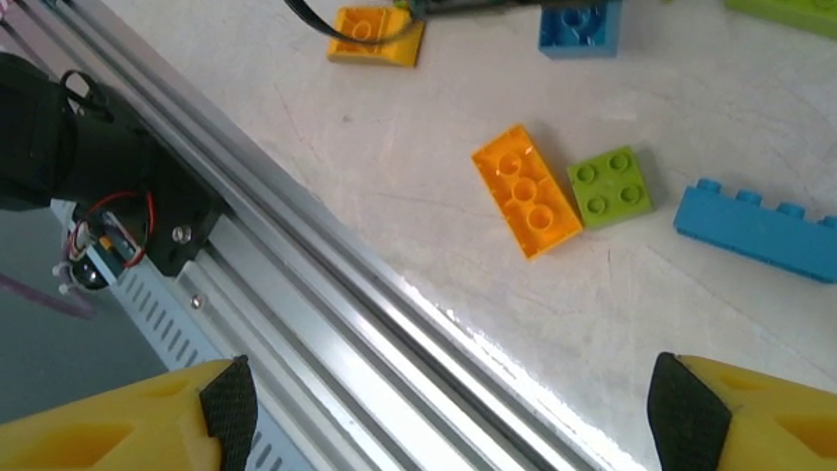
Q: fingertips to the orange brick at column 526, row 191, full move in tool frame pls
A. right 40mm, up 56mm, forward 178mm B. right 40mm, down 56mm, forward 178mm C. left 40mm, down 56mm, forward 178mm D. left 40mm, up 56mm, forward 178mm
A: B
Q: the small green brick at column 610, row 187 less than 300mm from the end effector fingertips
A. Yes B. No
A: A
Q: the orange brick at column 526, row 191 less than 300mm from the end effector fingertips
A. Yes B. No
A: A
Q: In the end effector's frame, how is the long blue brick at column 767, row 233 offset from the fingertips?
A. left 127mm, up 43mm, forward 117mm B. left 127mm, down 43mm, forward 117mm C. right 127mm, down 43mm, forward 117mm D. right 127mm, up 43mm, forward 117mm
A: C
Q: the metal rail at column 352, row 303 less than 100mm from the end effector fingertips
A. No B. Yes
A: A
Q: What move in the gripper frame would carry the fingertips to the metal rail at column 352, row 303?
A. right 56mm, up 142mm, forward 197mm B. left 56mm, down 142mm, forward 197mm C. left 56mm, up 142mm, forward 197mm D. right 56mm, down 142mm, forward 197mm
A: B
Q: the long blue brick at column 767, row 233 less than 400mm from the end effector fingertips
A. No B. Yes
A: B
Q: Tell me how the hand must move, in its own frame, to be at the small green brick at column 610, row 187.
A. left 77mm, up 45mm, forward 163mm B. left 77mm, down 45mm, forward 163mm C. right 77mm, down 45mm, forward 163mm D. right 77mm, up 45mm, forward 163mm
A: C
